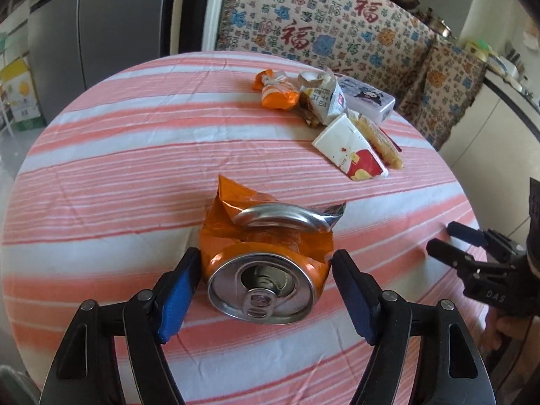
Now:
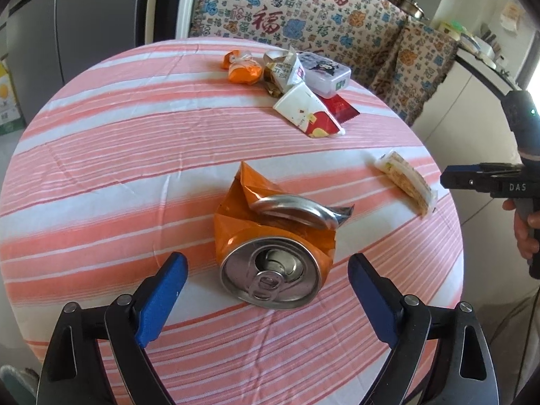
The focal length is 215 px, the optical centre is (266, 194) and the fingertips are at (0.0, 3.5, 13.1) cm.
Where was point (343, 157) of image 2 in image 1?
[385, 205]
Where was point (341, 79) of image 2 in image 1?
[387, 110]
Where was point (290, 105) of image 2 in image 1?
[332, 142]
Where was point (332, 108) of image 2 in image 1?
[374, 143]
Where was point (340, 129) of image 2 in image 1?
[384, 170]
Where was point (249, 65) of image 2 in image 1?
[286, 90]
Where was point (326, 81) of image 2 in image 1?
[374, 112]
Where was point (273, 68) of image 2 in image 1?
[310, 94]
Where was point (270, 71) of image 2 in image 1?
[307, 97]
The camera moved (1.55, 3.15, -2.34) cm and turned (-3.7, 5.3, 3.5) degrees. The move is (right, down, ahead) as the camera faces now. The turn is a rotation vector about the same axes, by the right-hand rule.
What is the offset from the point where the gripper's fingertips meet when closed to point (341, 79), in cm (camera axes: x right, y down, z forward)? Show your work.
Match in image 1: (387, 110)
Lens distortion: too large to triangulate
Depth ~ 24.9 cm
Right of the camera ~ 10.2 cm
Down from the camera ~ -15.6 cm
Offset = (right, down, depth) - fingertips = (10.2, -15.6, 24.9) - (0.0, 3.5, 13.1) = (10.2, -19.1, 11.8) cm
Between the fingers? no
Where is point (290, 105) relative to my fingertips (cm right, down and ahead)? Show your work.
Match in image 1: (332, 142)
Lens distortion: too large to triangulate
Depth ~ 22.7 cm
Right of the camera ~ 2.8 cm
Down from the camera ~ -10.1 cm
Offset = (right, down, depth) - fingertips = (2.8, -10.1, 22.7) - (0.0, 3.5, 13.1) = (2.8, -13.6, 9.6) cm
Between the fingers? no
